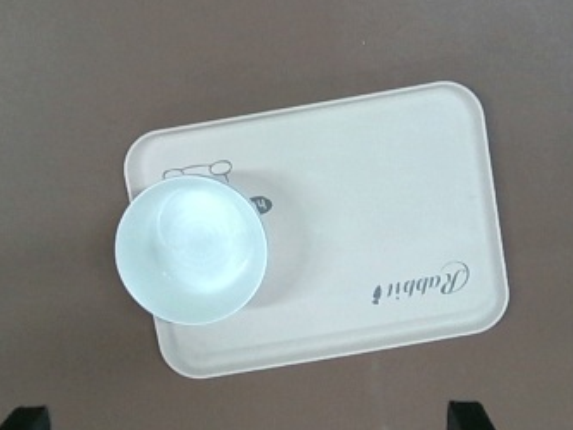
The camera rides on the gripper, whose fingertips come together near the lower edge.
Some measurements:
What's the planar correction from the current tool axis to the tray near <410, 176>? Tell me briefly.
Roughly 0.108 metres right and 0.016 metres up.

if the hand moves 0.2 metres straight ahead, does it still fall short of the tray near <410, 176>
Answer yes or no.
Yes

